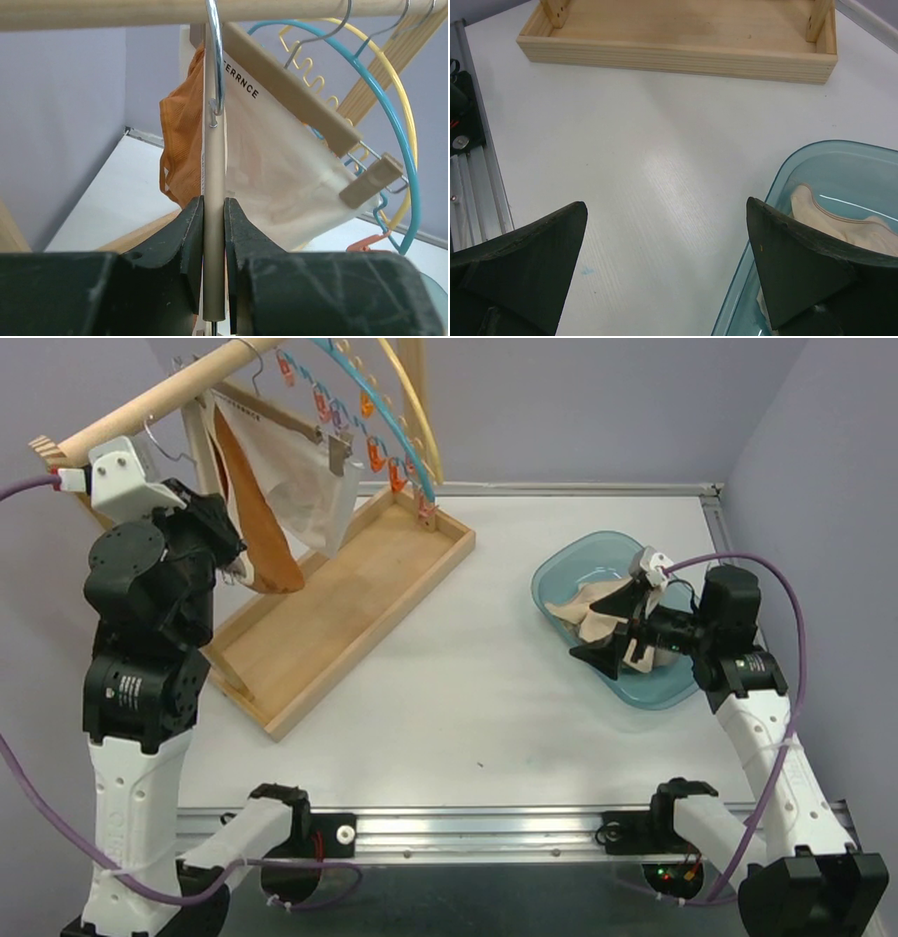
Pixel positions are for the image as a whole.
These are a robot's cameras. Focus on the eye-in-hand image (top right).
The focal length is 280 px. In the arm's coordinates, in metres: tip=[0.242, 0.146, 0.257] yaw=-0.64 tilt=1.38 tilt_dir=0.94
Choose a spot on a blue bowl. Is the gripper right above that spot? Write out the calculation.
Blue bowl: at (778, 184)
Where the gripper would land: (685, 274)
Offset right in the picture ≈ 0.113 m
Offset up in the picture ≈ 0.084 m
Picture right, in the arm's axes = (cos(yaw), sin(yaw)) = (cos(-0.64), sin(-0.64)) = (0.802, -0.597)
Picture up, in the arm's axes = (-sin(yaw), cos(yaw)) = (0.597, 0.802)
Move = offset right × picture right + offset up × picture up = 0.113 × (0.802, -0.597) + 0.084 × (0.597, 0.802) = (0.141, 0.000) m
Goal = tip + move = (0.242, 0.146) + (0.141, 0.000) = (0.383, 0.146) m
Distance to move = √(0.141² + 0.000²) = 0.141 m
Lined up (within 0.02 m)? 0.141 ≥ 0.02, so no
